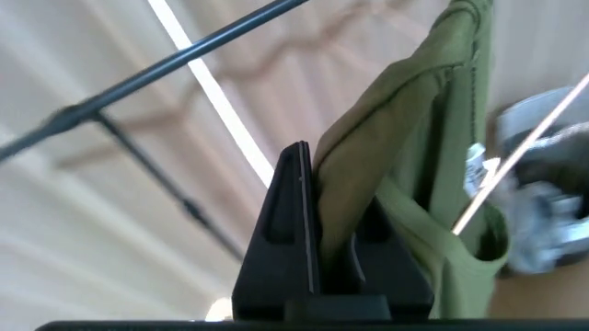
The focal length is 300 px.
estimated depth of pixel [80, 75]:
58 centimetres.
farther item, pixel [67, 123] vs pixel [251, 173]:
Pixel [251, 173].
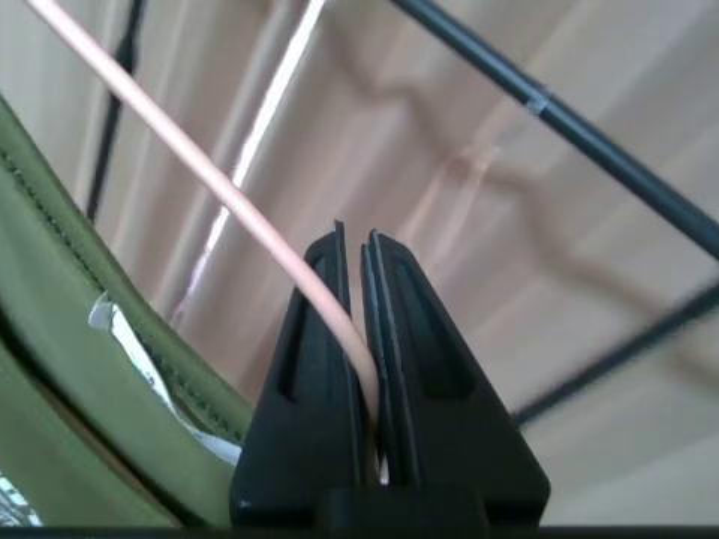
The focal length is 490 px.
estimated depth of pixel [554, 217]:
64 centimetres.
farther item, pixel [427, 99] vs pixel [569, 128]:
Pixel [427, 99].
